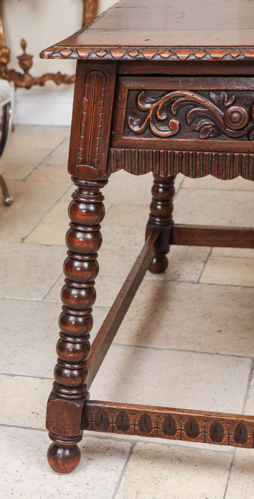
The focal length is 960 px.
1. Need depth of the carved corner block at 91,119 from the camera. Use a full sentence.
The carved corner block at 91,119 sits 5.5 feet from the camera.
2. Give me the depth of the ball foot at 63,457. Use a full sentence.
From the viewpoint of this photo, the ball foot at 63,457 is 5.9 feet away.
3. The surface at 188,300 vs the turned bobbin leg at 76,324: is the first one farther from the camera?
yes
4. Which one is more distant from the lens: the surface at 163,53 or the surface at 4,356? Use a full sentence.
Checking the surface at 163,53 against the surface at 4,356, the farther from the camera turns out to be the surface at 4,356.
5. Are the camera and the surface at 231,67 separated by more than 2 feet?
yes
6. Compute the norm of the vector from the turned bobbin leg at 76,324 to the surface at 163,53. Use a full sentence.
The vector from the turned bobbin leg at 76,324 to the surface at 163,53 has a length of 1.7 feet.
7. Compute the norm of the vector from the carved corner block at 91,119 to the ball foot at 63,457. Use a full sentence.
The real-world distance between the carved corner block at 91,119 and the ball foot at 63,457 is approximately 2.1 feet.
8. Estimate how far the surface at 188,300 lies from the surface at 231,67 in the physical scene. Use a full sentence.
The distance from the surface at 231,67 to the surface at 188,300 is 3.1 feet.
